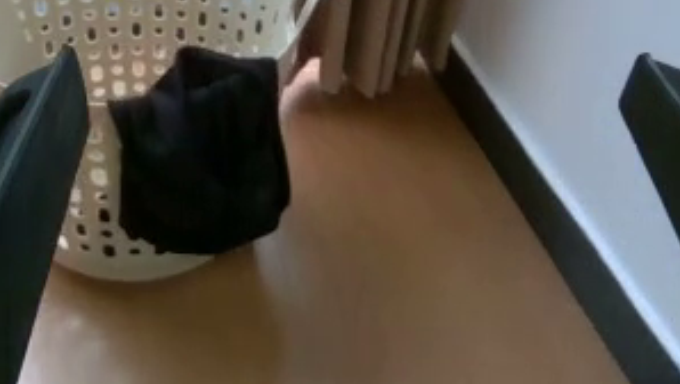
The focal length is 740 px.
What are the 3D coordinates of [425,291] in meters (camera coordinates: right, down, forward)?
(0.118, 0.136, 1.054)

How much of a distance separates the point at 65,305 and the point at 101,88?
0.32 meters

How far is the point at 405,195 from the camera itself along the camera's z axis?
1200 millimetres

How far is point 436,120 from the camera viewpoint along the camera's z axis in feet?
4.42

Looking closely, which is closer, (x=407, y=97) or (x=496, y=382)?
(x=496, y=382)

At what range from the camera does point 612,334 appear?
1019mm

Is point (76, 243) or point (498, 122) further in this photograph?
point (498, 122)

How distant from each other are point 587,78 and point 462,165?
29.4 cm

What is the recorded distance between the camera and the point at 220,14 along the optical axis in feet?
3.44

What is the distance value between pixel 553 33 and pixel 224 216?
59.3 cm

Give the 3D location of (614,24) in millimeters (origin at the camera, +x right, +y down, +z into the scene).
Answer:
(360, -221, 967)

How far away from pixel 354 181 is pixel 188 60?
50.1cm

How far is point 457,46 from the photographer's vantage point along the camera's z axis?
1331 mm

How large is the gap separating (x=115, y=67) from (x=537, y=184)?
0.67 m

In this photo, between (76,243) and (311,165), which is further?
(311,165)

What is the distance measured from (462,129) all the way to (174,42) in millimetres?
548

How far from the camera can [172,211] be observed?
0.78 metres

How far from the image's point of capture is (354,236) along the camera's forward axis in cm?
111.0

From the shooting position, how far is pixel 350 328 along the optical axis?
0.99m

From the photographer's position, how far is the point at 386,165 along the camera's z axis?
1243 mm

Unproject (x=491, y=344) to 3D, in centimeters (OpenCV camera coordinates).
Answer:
(19.7, 19.6, 99.8)
